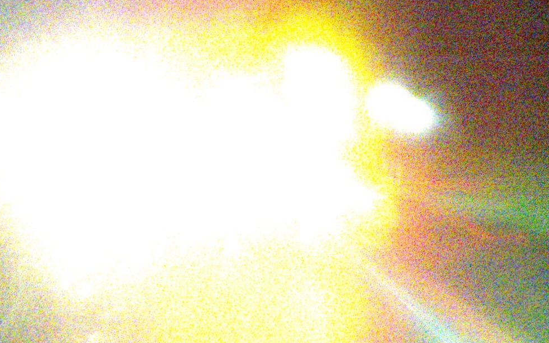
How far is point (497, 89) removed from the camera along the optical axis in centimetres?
5479

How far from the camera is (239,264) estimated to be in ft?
78.4

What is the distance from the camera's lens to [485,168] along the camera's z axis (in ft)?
179

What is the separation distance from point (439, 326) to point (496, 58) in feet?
130

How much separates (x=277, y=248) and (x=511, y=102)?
105 ft

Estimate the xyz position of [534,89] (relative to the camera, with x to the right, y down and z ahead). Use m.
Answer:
(7.50, -2.35, 55.13)

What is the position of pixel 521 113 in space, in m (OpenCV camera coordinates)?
(7.09, -1.65, 54.73)

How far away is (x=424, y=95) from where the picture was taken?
181 feet

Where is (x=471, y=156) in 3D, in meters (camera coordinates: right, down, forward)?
(5.66, -0.43, 54.96)

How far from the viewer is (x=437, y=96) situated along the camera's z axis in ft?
181

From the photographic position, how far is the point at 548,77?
5496 centimetres

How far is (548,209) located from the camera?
31.8 metres

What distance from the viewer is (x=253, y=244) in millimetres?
23820

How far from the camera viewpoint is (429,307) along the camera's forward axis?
55.5 feet
